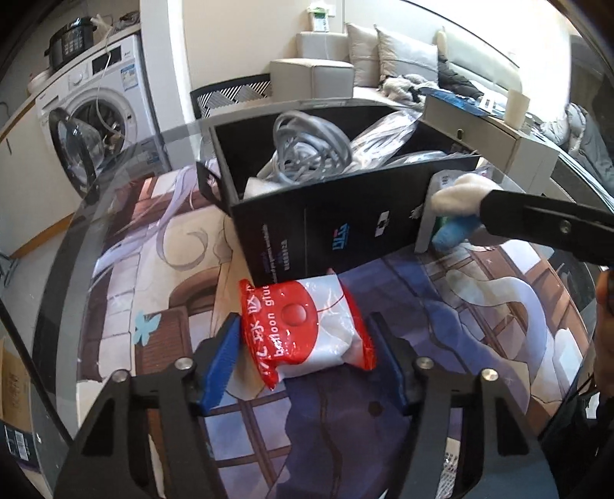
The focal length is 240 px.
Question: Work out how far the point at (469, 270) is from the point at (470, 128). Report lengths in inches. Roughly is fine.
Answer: 28

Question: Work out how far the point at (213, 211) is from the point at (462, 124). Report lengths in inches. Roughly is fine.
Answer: 32

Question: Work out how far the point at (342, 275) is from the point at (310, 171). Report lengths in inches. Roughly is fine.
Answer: 3

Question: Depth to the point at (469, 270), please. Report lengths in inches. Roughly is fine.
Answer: 6

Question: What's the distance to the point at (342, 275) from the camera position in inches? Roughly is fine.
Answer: 6

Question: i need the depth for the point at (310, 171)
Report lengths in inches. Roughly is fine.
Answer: 5

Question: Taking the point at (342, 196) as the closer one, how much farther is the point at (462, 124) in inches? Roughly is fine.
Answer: 18

